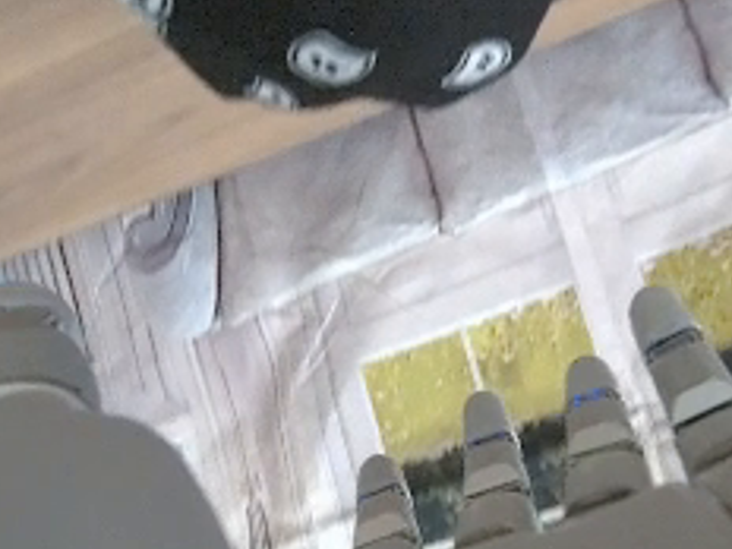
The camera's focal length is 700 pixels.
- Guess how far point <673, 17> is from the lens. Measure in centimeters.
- 46.0 cm, roughly.
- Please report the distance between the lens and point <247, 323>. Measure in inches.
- 21.2 in or so.
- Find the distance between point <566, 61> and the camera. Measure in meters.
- It's 0.480 m away.
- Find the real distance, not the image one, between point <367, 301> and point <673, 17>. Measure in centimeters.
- They're about 25.8 cm apart.
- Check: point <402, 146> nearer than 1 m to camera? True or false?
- True
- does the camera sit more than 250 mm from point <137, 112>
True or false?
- True
